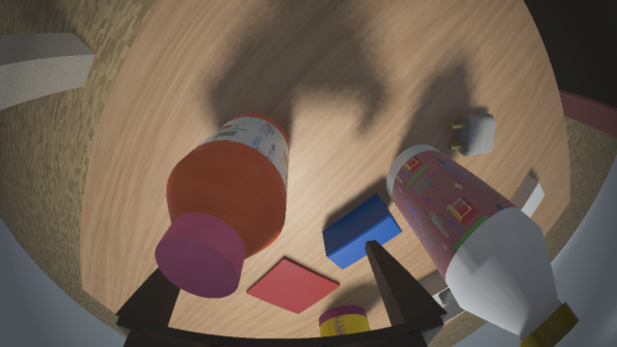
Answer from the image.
* **fingertips nearer the block at pixel (528, 196) or the plug at pixel (474, 134):** The plug.
* **fingertip approach offset of the block at pixel (359, 230):** 4.7 centimeters.
* **end effector to the point at (285, 240) axial:** 7.9 centimeters.
